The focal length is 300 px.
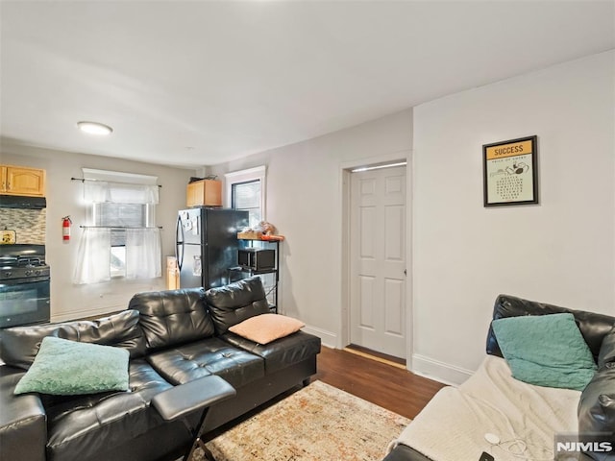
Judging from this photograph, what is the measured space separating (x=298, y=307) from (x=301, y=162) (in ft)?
6.36

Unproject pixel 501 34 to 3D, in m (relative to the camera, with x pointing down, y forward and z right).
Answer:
(-1.19, 1.85, 1.17)

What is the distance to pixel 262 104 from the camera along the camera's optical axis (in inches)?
113

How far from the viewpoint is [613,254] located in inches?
79.4

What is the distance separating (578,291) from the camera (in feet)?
7.02

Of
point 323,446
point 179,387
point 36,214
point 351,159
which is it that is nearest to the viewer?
point 179,387

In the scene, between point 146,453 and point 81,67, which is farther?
point 81,67

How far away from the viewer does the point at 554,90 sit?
2.21 meters

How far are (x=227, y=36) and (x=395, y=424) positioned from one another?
2.80m

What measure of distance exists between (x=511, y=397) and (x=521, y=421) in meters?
0.24

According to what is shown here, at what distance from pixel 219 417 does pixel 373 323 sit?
6.72 feet

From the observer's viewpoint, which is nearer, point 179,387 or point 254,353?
point 179,387

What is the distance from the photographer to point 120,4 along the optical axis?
157cm

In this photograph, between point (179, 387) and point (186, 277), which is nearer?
point (179, 387)

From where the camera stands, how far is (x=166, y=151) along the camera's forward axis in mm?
4598

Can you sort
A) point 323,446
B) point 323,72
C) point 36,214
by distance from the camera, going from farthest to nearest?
point 36,214 > point 323,72 > point 323,446

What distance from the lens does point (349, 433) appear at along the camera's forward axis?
2.06m

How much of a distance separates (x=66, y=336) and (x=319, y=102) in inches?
105

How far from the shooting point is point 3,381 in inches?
63.6

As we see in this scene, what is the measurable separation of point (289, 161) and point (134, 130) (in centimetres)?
191

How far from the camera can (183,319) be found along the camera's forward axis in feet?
8.41

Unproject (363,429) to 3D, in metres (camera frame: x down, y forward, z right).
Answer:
(1.37, 2.10, 0.39)

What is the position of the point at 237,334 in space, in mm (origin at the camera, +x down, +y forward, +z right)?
(902, 2637, -603)
